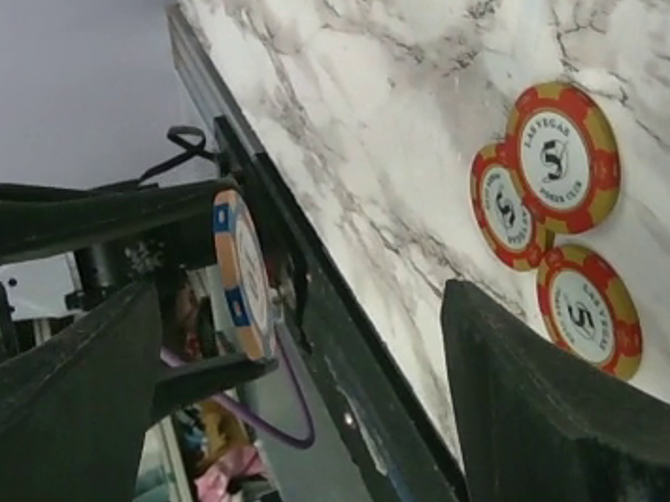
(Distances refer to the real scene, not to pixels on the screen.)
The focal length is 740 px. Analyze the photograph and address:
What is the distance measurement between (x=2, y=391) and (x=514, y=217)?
164 millimetres

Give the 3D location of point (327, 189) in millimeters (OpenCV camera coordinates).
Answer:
(-4, -34, 400)

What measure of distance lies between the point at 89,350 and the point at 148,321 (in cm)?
2.6

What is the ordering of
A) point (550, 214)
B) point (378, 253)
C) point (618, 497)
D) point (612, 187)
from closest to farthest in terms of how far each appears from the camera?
1. point (618, 497)
2. point (612, 187)
3. point (550, 214)
4. point (378, 253)

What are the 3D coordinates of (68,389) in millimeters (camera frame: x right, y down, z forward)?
(-33, 17, 92)

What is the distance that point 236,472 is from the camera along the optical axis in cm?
230.0

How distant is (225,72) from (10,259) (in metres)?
0.440

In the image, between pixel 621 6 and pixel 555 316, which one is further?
pixel 555 316

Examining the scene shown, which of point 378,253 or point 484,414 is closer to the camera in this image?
point 484,414

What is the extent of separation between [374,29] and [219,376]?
0.166 metres

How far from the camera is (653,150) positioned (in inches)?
6.39

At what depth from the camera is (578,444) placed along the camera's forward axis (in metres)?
0.067

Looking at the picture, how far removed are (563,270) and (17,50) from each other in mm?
663

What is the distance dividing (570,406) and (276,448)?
80.4 cm

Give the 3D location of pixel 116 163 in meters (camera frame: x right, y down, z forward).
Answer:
(-0.250, -0.101, 0.840)

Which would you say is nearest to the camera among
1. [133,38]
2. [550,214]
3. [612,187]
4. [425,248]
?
[612,187]

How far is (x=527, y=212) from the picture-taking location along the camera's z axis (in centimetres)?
21.4

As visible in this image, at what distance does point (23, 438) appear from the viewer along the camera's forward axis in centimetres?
7.9

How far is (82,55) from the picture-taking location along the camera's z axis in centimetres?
74.3

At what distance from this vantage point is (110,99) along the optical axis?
0.787m

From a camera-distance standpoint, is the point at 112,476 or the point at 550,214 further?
the point at 550,214

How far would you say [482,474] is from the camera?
0.107 meters

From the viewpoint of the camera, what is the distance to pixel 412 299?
32.9 cm
